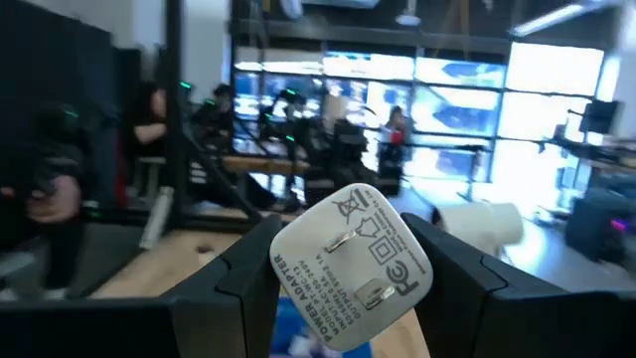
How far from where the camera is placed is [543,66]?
390.6cm

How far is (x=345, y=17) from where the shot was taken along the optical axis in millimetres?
3960

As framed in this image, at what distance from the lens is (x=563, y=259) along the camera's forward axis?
9.025ft

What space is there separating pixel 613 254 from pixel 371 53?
3121 millimetres

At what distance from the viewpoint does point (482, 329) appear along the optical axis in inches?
2.38

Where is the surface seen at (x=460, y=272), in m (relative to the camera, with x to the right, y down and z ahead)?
(0.030, 0.020, 0.068)

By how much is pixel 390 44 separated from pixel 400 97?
0.666 m

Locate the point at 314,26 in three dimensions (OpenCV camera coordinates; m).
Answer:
(-0.026, -1.844, 3.991)

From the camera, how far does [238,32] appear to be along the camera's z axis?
11.774 ft

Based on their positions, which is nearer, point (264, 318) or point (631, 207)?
point (264, 318)

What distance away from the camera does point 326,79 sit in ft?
13.015

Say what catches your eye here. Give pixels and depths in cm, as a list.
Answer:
- adapter (350, 264): 7.8 cm

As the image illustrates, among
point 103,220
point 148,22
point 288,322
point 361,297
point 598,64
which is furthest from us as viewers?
point 598,64

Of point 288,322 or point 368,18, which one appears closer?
point 288,322

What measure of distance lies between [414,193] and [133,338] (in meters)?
4.002

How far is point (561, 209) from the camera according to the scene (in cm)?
331.0

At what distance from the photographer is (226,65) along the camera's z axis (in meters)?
3.442

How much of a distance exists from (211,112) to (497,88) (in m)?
3.637
